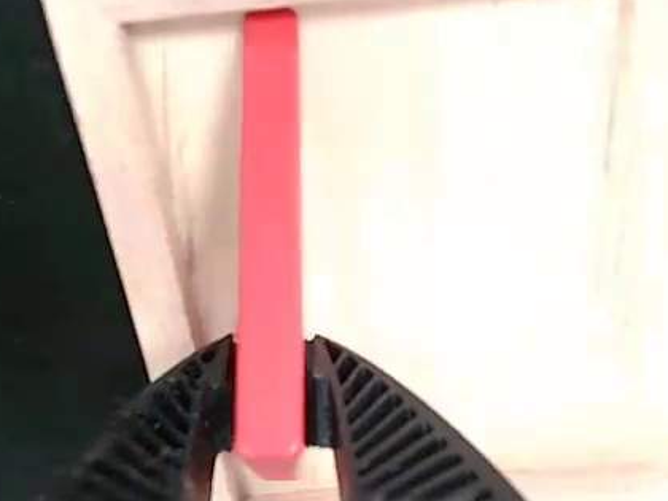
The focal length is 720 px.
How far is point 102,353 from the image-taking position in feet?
0.479

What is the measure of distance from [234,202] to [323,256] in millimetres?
20

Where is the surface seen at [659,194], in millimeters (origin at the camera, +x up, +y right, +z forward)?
(10, 58, 128)

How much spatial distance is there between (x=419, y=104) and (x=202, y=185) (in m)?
0.042

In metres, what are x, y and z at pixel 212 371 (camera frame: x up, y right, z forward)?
(-0.020, -0.020, 0.116)

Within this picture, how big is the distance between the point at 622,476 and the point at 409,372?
0.053m

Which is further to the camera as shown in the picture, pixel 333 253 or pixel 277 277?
pixel 333 253

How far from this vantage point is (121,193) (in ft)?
0.424

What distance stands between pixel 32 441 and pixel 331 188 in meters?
0.087

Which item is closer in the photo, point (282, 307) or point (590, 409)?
point (282, 307)

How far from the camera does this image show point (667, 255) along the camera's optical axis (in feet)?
0.435

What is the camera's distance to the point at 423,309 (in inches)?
5.54

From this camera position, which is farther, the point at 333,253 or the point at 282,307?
the point at 333,253

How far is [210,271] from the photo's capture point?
0.465ft

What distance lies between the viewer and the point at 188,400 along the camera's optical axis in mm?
112

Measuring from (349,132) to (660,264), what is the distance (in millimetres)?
63

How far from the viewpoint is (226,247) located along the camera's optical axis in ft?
0.457

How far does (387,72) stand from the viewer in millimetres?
122

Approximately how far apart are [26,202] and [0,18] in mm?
32

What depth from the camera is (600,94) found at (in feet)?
0.401

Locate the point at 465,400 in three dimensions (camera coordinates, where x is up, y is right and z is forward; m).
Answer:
(-0.032, 0.028, 0.150)
